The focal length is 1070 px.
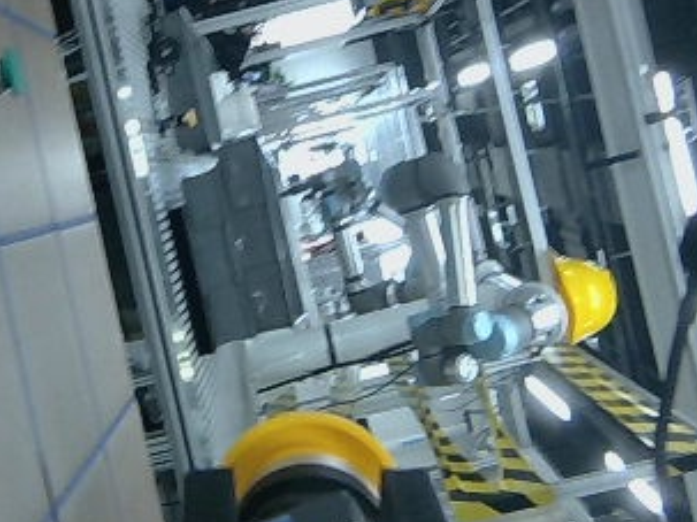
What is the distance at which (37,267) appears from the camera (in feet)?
3.397

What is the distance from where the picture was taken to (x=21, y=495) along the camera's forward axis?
2.786 ft

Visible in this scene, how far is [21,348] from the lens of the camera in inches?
36.52

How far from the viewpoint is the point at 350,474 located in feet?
0.640

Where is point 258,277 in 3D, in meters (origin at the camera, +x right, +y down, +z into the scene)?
(-0.169, 0.031, 2.022)

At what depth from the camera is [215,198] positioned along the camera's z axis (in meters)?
2.018

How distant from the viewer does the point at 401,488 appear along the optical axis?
15.8cm

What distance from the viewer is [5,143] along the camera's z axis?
1007 millimetres

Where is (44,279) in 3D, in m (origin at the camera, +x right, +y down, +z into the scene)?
(-0.305, 0.020, 1.055)

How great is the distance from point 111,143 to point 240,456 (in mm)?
1741

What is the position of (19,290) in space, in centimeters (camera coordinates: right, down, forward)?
(-29.9, 2.9, 95.5)

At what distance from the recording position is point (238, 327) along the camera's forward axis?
6.610 feet

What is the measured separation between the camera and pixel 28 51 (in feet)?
3.874
